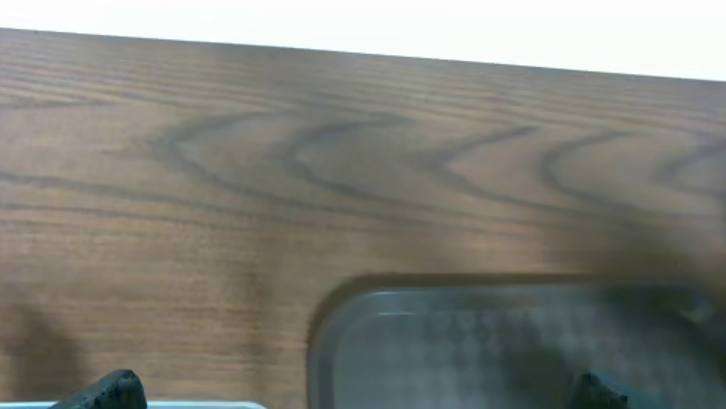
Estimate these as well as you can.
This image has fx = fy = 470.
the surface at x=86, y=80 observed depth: 35.2 cm
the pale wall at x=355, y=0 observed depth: 35.9 cm
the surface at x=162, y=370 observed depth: 27.4 cm
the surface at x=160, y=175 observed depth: 32.8 cm
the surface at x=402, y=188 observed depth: 35.2 cm
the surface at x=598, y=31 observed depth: 39.2 cm
